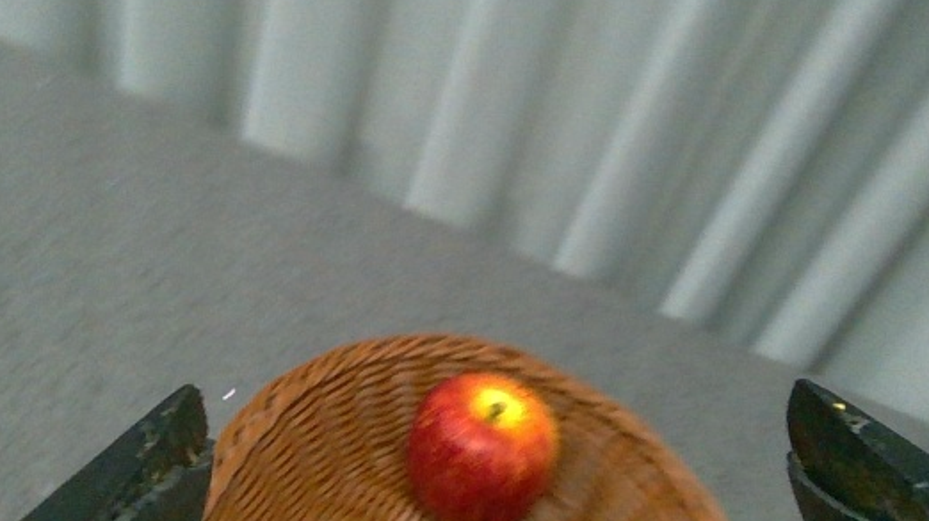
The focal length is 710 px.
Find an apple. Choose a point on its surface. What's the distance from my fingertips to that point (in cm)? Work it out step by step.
Where the fingertips would meet: pixel (491, 372), depth: about 10.2 cm
Apple: pixel (484, 436), depth: about 31.7 cm
Forward = object depth - fingertip depth = 31.7 - 10.2 = 21.5 cm
Right of the fingertips: about 1.9 cm
Down from the fingertips: about 6.8 cm
Distance = sqrt(forward^2 + right^2 + down^2) = sqrt(21.5^2 + 1.9^2 + 6.8^2) = 22.6 cm
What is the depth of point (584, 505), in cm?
36.9
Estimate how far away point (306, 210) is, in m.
0.590
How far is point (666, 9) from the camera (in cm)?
51.8
